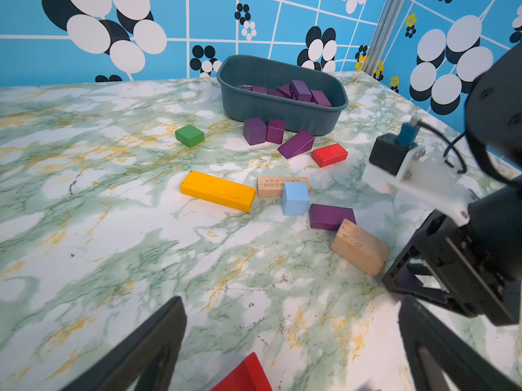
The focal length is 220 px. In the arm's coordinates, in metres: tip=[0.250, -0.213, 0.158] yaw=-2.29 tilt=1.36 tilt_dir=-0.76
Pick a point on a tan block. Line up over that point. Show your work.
Tan block: at (356, 245)
Spot straight below the gripper: (259, 382)
Offset right in the image ≈ 0.104 m
Offset up in the image ≈ 0.121 m
Image right, in the arm's axes = (cos(yaw), sin(yaw)) = (cos(-2.29), sin(-2.29)) = (-0.659, -0.752)
Image up, in the arm's axes = (-sin(yaw), cos(yaw)) = (0.752, -0.659)
Move = offset right × image right + offset up × image up = 0.104 × (-0.659, -0.752) + 0.121 × (0.752, -0.659) = (0.022, -0.158) m
Target = tip + move = (0.250, -0.213) + (0.022, -0.158) = (0.272, -0.371) m
Distance to move = √(0.022² + (-0.158)²) = 0.160 m
Lined up before moving (within 0.02 m)? 0.160 ≥ 0.02, so no
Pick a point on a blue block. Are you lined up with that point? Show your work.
Blue block: at (295, 197)
Spot straight below the gripper: (259, 382)
Offset right in the image ≈ 0.030 m
Offset up in the image ≈ 0.182 m
Image right, in the arm's axes = (cos(yaw), sin(yaw)) = (cos(-2.29), sin(-2.29)) = (-0.659, -0.752)
Image up, in the arm's axes = (-sin(yaw), cos(yaw)) = (0.752, -0.659)
Move = offset right × image right + offset up × image up = 0.030 × (-0.659, -0.752) + 0.182 × (0.752, -0.659) = (0.117, -0.142) m
Target = tip + move = (0.250, -0.213) + (0.117, -0.142) = (0.367, -0.355) m
Distance to move = √(0.117² + (-0.142)²) = 0.184 m
Lined up (within 0.02 m)? 0.184 ≥ 0.02, so no
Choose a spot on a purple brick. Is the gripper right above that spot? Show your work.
Purple brick: at (328, 216)
Spot straight below the gripper: (259, 382)
Offset right in the image ≈ 0.080 m
Offset up in the image ≈ 0.173 m
Image right, in the arm's axes = (cos(yaw), sin(yaw)) = (cos(-2.29), sin(-2.29)) = (-0.659, -0.752)
Image up, in the arm's axes = (-sin(yaw), cos(yaw)) = (0.752, -0.659)
Move = offset right × image right + offset up × image up = 0.080 × (-0.659, -0.752) + 0.173 × (0.752, -0.659) = (0.077, -0.174) m
Target = tip + move = (0.250, -0.213) + (0.077, -0.174) = (0.327, -0.387) m
Distance to move = √(0.077² + (-0.174)²) = 0.190 m
Lined up (within 0.02 m)? 0.190 ≥ 0.02, so no
